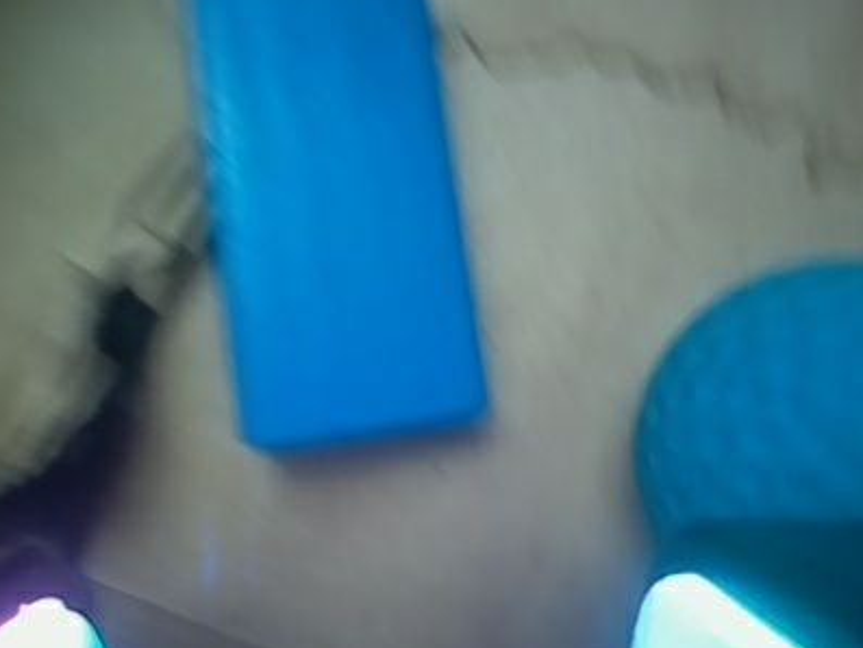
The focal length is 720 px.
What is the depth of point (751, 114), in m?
0.09
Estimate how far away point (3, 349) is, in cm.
10.6
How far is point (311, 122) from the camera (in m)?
0.08
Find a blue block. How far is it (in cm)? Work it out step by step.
Pixel: (318, 92)
Opposite edges: (211, 209), (450, 174)
Size in pixels = sqrt((450 - 211)**2 + (209 - 174)**2) = 242 px
Actual size ~ 2.8 cm
Distance = focal length * actual size / size in pixels = 720 * 2.8 / 242 = 8.3 cm
